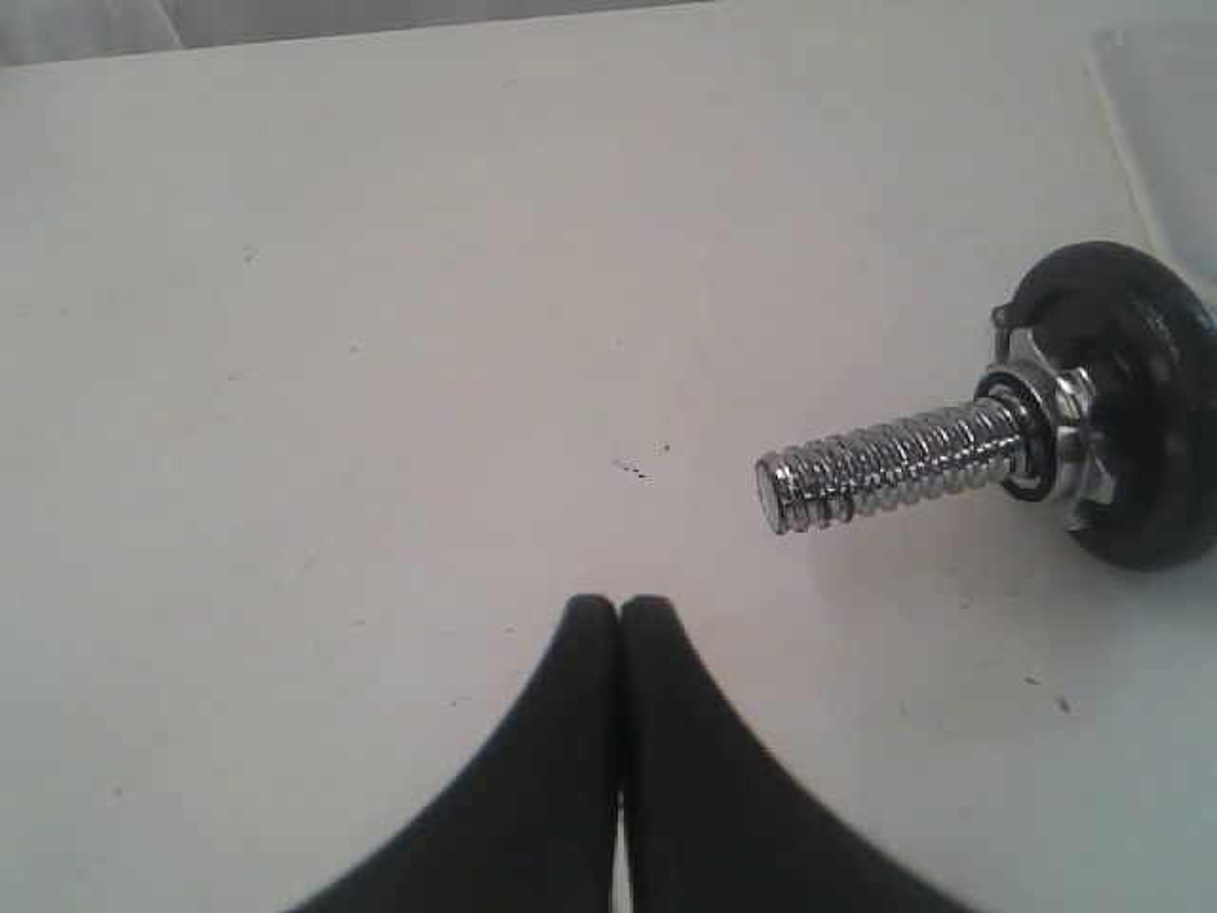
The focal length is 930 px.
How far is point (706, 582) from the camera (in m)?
0.288
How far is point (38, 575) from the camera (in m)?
0.323
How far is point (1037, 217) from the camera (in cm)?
41.7
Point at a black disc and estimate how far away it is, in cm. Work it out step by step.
Position in the image: (1113, 312)
Opposite edges: (1079, 244), (1189, 560)
Size in the image = sqrt((1189 - 1079)^2 + (560 - 244)^2) = 335 px
Real size: about 8.7 cm
Depth = focal length * real size / size in the image = 930 * 8.7 / 335 = 24.2 cm
